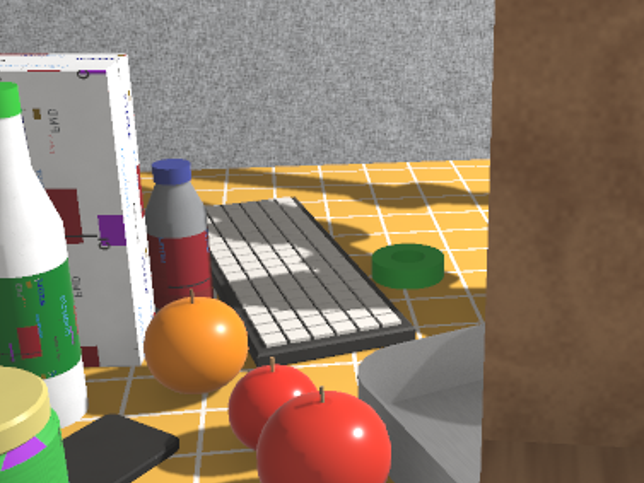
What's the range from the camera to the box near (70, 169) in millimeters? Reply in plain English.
About 742 millimeters from the camera.
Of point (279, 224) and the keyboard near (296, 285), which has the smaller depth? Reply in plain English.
It's the keyboard near (296, 285).
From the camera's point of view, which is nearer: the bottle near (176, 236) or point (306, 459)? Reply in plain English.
Point (306, 459), by the look of it.
